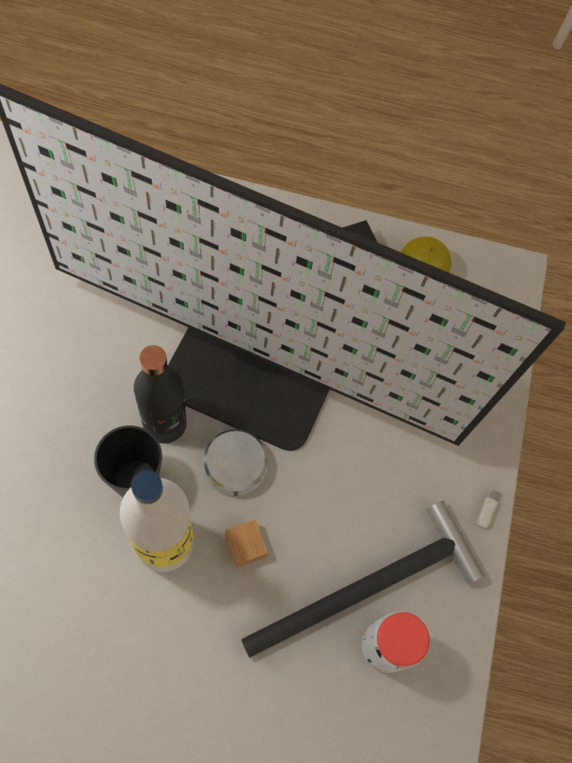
**The can at [235, 462] is how far from the camera, in centimeters?**
The camera is 112 cm from the can at [235, 462].

**How much distance separates the camera from the block at [246, 543], in centimeters?**
109 cm or so.

**Need depth of the spot at pixel [452, 509] from the camera. (in centimeters)**
Looks like 116 cm.

**Is the spot at pixel [206, 334] more distant from the camera than 200 cm?**
no

**Give me the range from the camera to the plug at [488, 509]. (in centimeters)**
Somewhere near 115 cm.

**Distance of the hammer at [375, 583] from the lens, in centimeters?**
It's about 109 cm away.

**The spot at pixel [107, 156] is how far from the camera, in centimeters?**
It's 85 cm away.

**closer one? the spot at pixel [545, 264] / the spot at pixel [390, 395]**
Should be the spot at pixel [390, 395].

